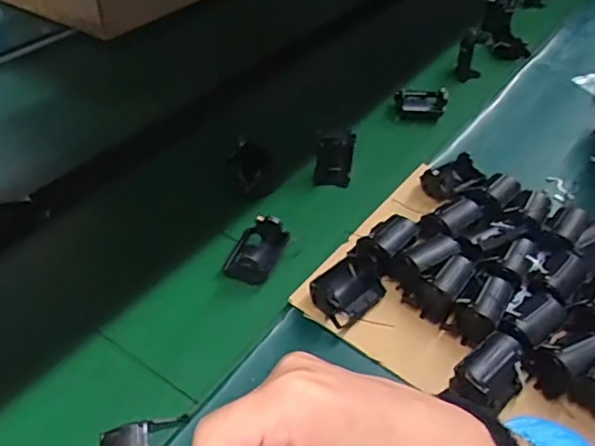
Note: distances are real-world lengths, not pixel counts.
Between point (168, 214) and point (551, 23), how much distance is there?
2.495ft

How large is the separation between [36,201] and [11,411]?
27.5 centimetres

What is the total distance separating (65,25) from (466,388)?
88.6 centimetres

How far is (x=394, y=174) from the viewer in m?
0.78

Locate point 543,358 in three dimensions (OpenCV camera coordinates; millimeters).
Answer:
(222, 123, 538)

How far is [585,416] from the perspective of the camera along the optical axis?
0.53 meters

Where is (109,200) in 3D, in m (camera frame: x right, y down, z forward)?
(-0.222, -0.026, 0.698)

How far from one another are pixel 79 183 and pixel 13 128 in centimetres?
18.8

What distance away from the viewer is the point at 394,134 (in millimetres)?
823

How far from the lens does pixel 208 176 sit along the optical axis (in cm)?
72.4

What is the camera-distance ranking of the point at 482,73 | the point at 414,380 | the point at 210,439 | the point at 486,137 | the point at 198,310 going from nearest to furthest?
the point at 210,439 → the point at 414,380 → the point at 198,310 → the point at 486,137 → the point at 482,73

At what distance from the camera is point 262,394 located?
26.1 centimetres

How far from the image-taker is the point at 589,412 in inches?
20.80

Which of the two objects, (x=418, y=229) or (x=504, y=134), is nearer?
(x=418, y=229)

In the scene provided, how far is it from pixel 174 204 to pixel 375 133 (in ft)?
0.96

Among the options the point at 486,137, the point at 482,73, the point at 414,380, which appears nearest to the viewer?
the point at 414,380

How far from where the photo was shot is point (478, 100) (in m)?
0.90

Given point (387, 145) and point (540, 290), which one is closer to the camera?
point (540, 290)

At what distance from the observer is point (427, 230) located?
0.65 meters

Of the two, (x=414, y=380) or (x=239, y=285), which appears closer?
(x=414, y=380)

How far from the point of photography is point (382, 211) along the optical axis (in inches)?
26.72

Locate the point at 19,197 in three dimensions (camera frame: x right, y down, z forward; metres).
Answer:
(-0.321, -0.029, 0.679)

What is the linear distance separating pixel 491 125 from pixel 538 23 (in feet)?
1.16
